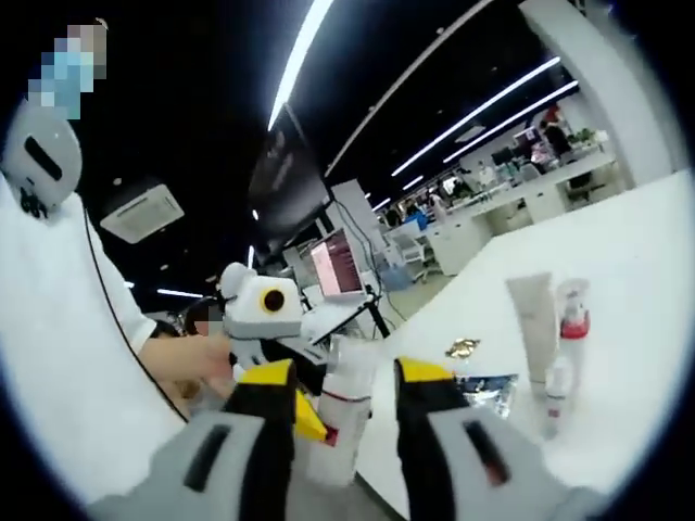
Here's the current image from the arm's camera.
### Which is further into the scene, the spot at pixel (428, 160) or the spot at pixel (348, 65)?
the spot at pixel (428, 160)

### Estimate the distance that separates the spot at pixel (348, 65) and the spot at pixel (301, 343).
272 cm

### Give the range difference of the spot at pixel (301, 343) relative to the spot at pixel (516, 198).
-162 cm

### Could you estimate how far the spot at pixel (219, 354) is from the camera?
22 cm

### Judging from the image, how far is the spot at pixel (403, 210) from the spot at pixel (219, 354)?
527 cm

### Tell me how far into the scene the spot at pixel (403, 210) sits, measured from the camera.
511 cm

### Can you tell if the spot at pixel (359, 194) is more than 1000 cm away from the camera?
no

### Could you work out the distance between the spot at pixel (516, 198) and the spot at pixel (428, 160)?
377 cm

